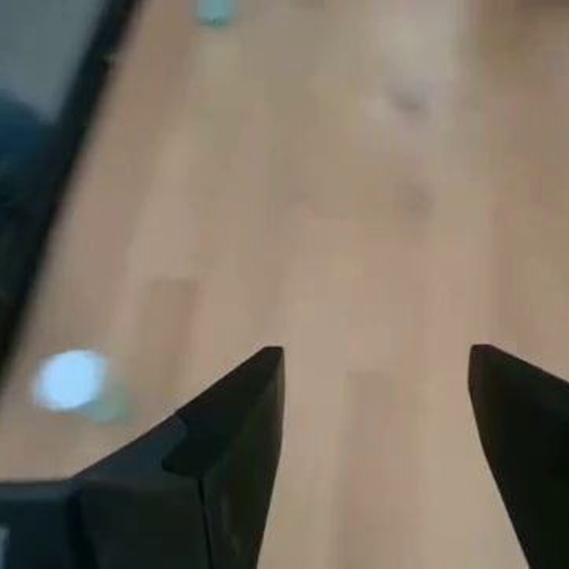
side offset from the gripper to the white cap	131 mm left.
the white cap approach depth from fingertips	103 mm.
